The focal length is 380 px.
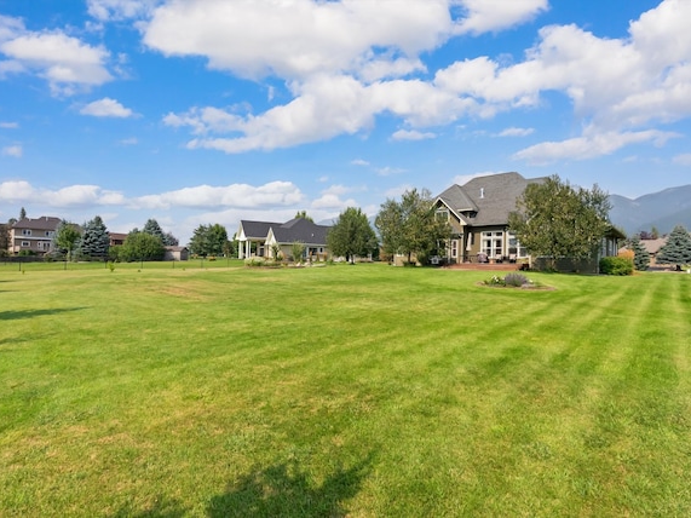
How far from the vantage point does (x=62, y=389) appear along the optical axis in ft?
18.8

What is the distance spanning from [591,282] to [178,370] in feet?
78.1

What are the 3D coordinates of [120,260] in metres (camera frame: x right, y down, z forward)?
(-37.28, 0.32, 62.94)

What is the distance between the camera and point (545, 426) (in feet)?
15.4

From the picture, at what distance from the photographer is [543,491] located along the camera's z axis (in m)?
3.52

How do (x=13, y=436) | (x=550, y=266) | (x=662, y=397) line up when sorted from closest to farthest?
(x=13, y=436)
(x=662, y=397)
(x=550, y=266)

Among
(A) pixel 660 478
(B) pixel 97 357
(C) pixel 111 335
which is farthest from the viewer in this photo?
(C) pixel 111 335

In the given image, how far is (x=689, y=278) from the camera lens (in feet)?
91.9

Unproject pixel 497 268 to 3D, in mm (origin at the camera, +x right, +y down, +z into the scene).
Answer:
(12930, 780, 31685)

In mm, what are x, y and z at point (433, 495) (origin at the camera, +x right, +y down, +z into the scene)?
(811, 2170, 3437)

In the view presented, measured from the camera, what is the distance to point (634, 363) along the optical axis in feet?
23.4

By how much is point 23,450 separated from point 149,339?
4.66 m

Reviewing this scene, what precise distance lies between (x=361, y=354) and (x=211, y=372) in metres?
2.83

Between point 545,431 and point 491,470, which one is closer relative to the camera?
point 491,470

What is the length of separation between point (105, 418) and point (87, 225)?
73.7m

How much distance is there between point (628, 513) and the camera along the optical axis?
3.26 metres

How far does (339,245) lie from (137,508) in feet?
149

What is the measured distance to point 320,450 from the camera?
4.14m

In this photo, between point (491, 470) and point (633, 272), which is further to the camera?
point (633, 272)

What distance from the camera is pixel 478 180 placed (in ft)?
139

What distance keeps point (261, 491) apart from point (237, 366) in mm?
3533

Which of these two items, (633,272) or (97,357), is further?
(633,272)

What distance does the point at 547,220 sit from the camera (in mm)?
28275
